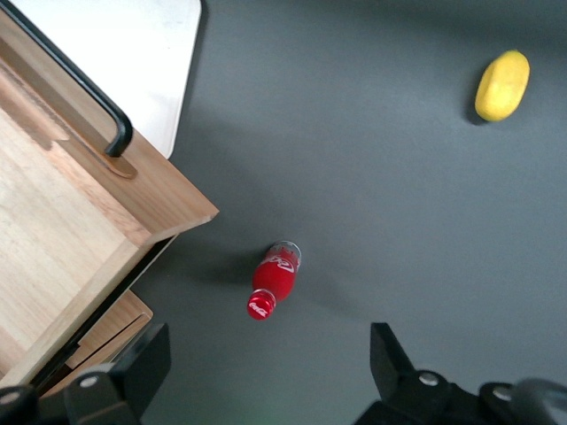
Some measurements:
1. Can you tell if the surface at (489, 163) is closer to the camera than the surface at (334, 343)? True or false?
True.
2. I need to know which of the surface at (201, 62) and the surface at (61, 359) is farther from the camera.
surface at (201, 62)
3. whether the surface at (379, 21) is farther from the viewer than the surface at (322, 317)
True or false?
False.
4. For this image, determine the depth of the surface at (474, 223). In cm, please. Number only.
50.8
